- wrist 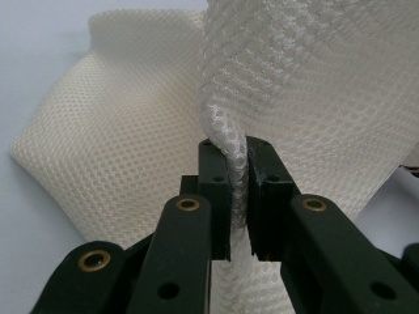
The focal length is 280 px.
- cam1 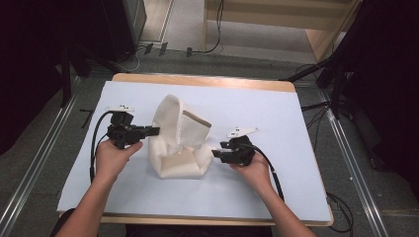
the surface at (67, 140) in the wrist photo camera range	18.0 centimetres
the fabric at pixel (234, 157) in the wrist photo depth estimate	9.7 centimetres
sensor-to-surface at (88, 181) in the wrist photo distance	16.9 centimetres
